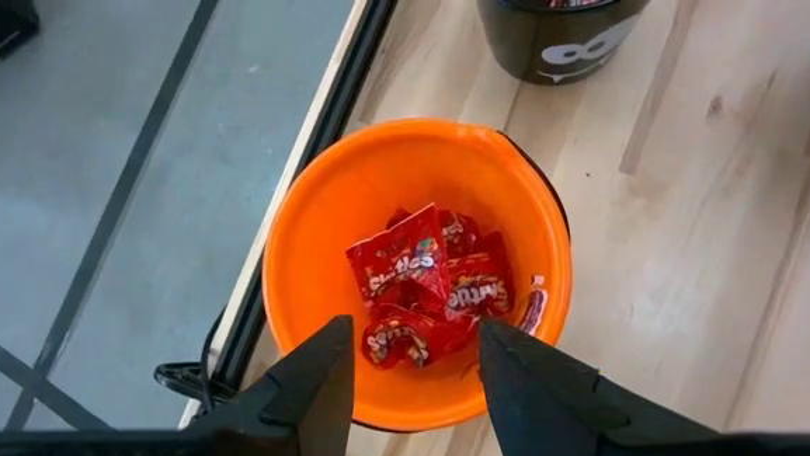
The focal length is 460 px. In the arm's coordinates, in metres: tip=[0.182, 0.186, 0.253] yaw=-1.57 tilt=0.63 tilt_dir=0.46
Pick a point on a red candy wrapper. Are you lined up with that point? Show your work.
Red candy wrapper: pixel (396, 260)
Spot straight below the gripper: (494, 346)
Offset right in the picture ~ -0.057 m
Offset up in the picture ~ 0.058 m
Picture right, in the arm's axes = (cos(yaw), sin(yaw)) = (cos(-1.57), sin(-1.57)) = (0.001, -1.000)
Picture up, in the arm's axes = (-sin(yaw), cos(yaw)) = (1.000, 0.001)
Move = offset right * picture right + offset up * picture up = -0.057 * (0.001, -1.000) + 0.058 * (1.000, 0.001) = (0.058, 0.057) m
New position = tip + move = (0.182, 0.186) + (0.058, 0.057) = (0.240, 0.243) m
Distance to move = sqrt(0.058**2 + 0.057**2) = 0.081 m
Lined up (within 0.02 m)? 0.081 >= 0.02, so no
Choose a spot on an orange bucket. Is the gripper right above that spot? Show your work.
Orange bucket: pixel (409, 163)
Spot straight below the gripper: (494, 346)
Offset right in the picture ~ -0.039 m
Offset up in the picture ~ 0.111 m
Picture right, in the arm's axes = (cos(yaw), sin(yaw)) = (cos(-1.57), sin(-1.57)) = (0.001, -1.000)
Picture up, in the arm's axes = (-sin(yaw), cos(yaw)) = (1.000, 0.001)
Move = offset right * picture right + offset up * picture up = -0.039 * (0.001, -1.000) + 0.111 * (1.000, 0.001) = (0.111, 0.039) m
New position = tip + move = (0.182, 0.186) + (0.111, 0.039) = (0.293, 0.225) m
Distance to move = sqrt(0.111**2 + 0.039**2) = 0.118 m
Lined up (within 0.02 m)? 0.118 >= 0.02, so no
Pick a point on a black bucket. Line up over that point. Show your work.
Black bucket: pixel (552, 42)
Spot straight below the gripper: (494, 346)
Offset right in the picture ~ 0.053 m
Offset up in the picture ~ 0.198 m
Picture right, in the arm's axes = (cos(yaw), sin(yaw)) = (cos(-1.57), sin(-1.57)) = (0.001, -1.000)
Picture up, in the arm's axes = (-sin(yaw), cos(yaw)) = (1.000, 0.001)
Move = offset right * picture right + offset up * picture up = 0.053 * (0.001, -1.000) + 0.198 * (1.000, 0.001) = (0.198, -0.053) m
New position = tip + move = (0.182, 0.186) + (0.198, -0.053) = (0.380, 0.133) m
Distance to move = sqrt(0.198**2 + (-0.053)**2) = 0.205 m
Already lined up (within 0.02 m)? 0.205 >= 0.02, so no
